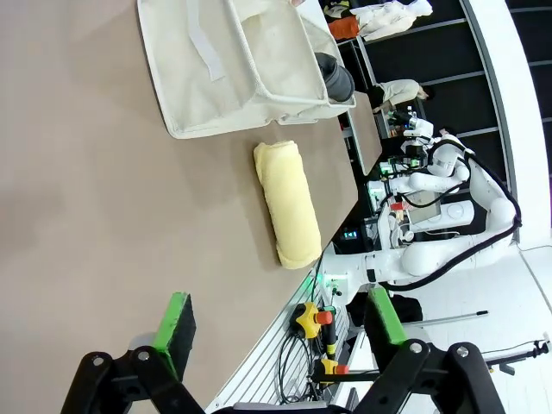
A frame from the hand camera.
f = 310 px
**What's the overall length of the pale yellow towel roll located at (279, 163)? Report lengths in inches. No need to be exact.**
8

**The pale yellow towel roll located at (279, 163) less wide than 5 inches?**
yes

